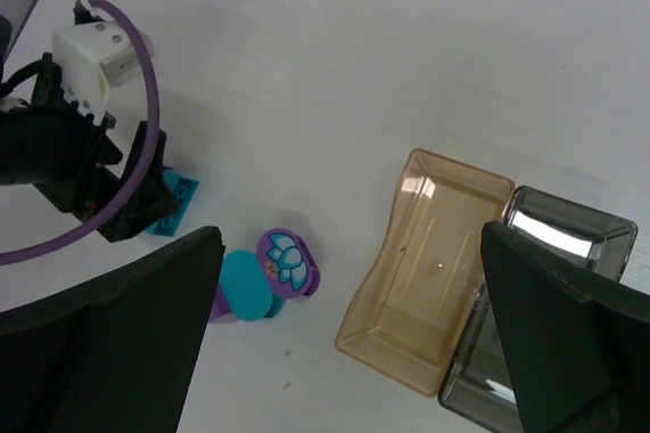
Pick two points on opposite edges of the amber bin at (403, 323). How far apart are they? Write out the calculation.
True size: about 16.3 cm
Opposite edges: (383, 373), (466, 165)
Size in pixels = sqrt((466 - 383)^2 + (373 - 165)^2) = 224 px
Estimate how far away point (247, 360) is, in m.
0.409
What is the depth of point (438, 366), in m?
0.355
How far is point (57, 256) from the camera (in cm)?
49.5
